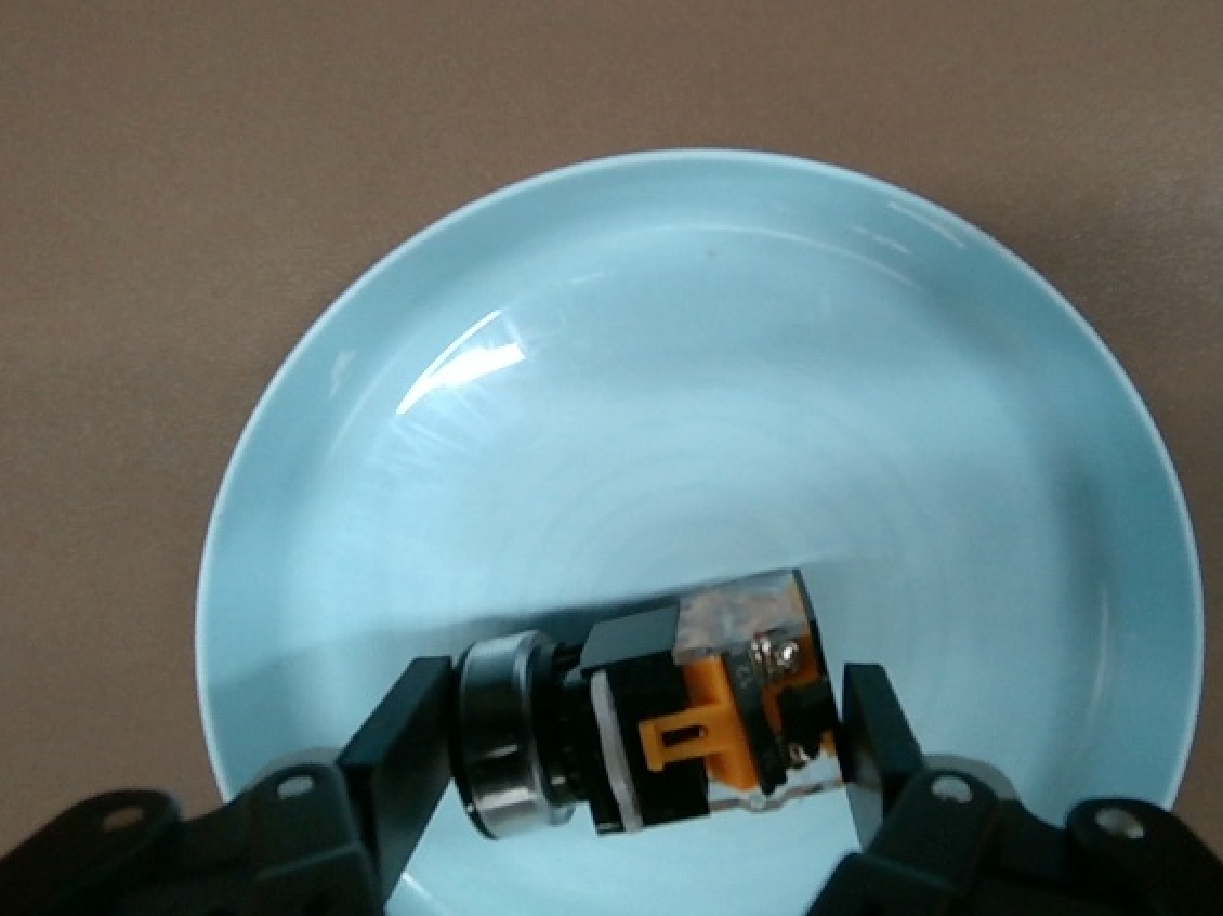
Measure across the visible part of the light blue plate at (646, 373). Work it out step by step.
Physical size ≈ 17.2 cm
Edge pixels: (233, 464), (1178, 493)
Size in the image = √((1178 − 233)² + (493 − 464)²) = 945 px
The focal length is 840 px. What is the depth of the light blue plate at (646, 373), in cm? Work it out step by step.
Depth = focal length × physical size ÷ size in the image = 840 × 17.2 ÷ 945 = 15.3 cm
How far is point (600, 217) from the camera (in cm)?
15.5
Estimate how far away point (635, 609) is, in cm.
16.9
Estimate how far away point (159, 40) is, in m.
0.162
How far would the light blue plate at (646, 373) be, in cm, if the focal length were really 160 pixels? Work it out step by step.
Depth = focal length × physical size ÷ size in the image = 160 × 17.2 ÷ 945 = 2.9 cm
